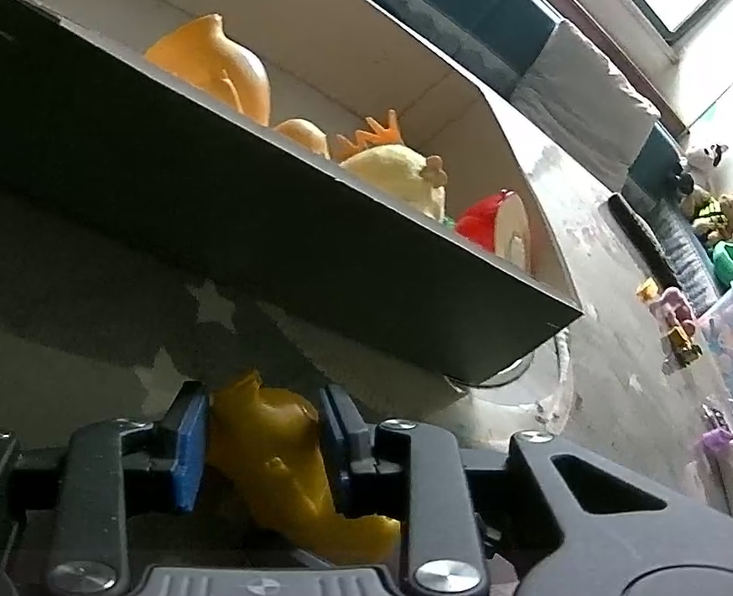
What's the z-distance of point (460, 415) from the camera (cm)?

29.1 cm.

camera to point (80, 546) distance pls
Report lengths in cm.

6.5 cm.

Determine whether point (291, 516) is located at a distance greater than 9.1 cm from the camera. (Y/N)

Y.

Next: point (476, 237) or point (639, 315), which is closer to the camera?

Point (476, 237).

